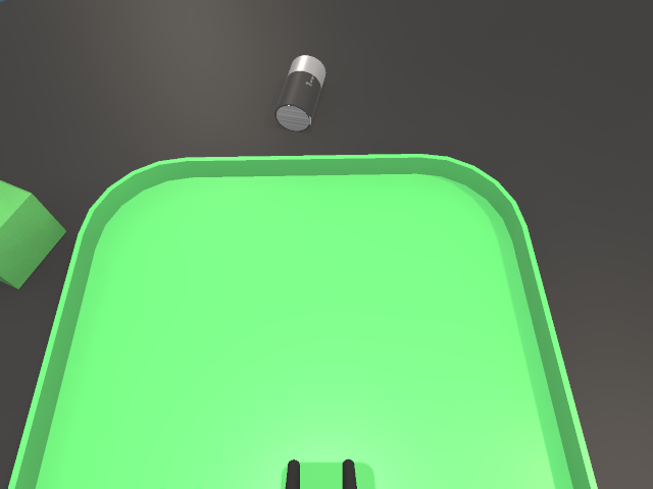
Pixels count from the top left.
Give me the difference in range between the spot at pixel column 363, row 240 and the spot at pixel column 445, row 416, the first being farther. [mm]
Answer: 51 mm
How far does the tray located at column 303, row 334 lie from the point of view of this shot (mm)?
Answer: 262 mm
Could you estimate how far the spot at pixel column 173, row 382 is from the camera (mm)?
Answer: 250 mm
Is the battery located at column 300, row 94 set back farther from the camera than the spot at pixel column 335, row 366? Write 1 for yes and 0 for no.
Answer: 1
Checking: how far is the spot at pixel column 272, row 310 from my camera right now (mm)?
Answer: 270 mm
Looking at this photo, what's the depth of the spot at pixel column 596, row 103 (mm)?
Answer: 354 mm
How far is the spot at pixel column 526, row 273 from where the picture was taken (mm)?
Answer: 272 mm
